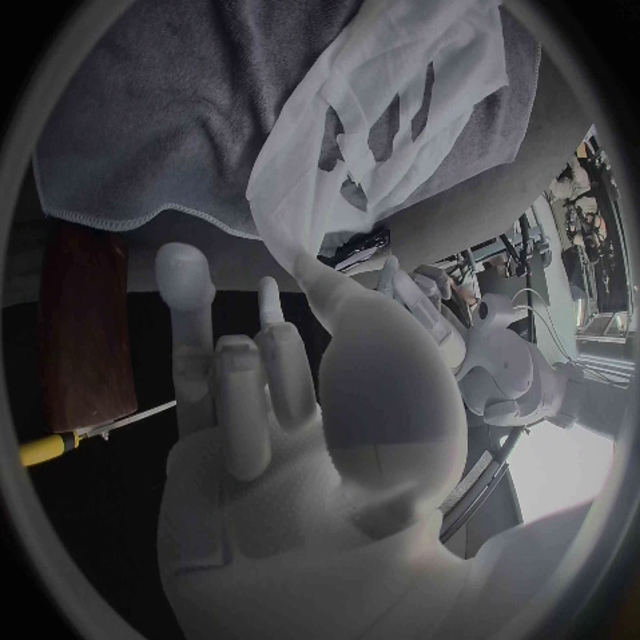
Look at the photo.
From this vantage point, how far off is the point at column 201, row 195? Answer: Approx. 9.2 centimetres.
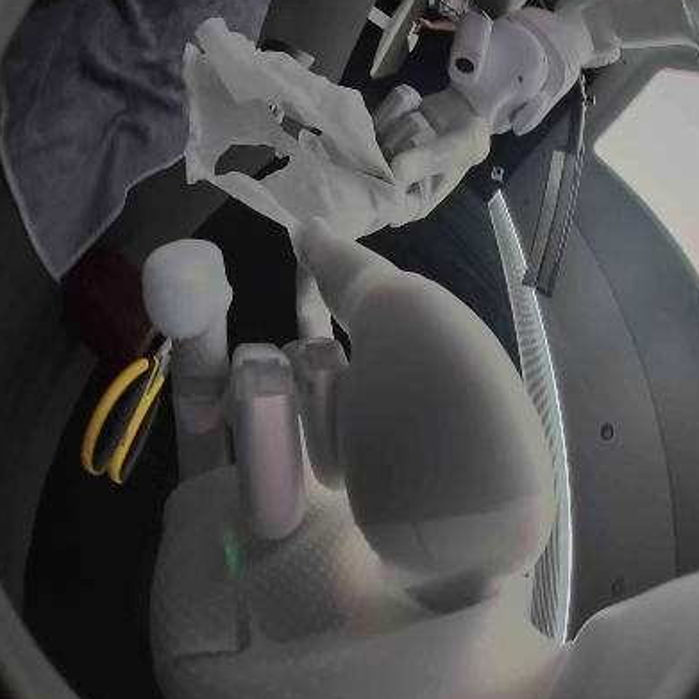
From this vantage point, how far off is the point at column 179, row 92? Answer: Approx. 14.5 centimetres.
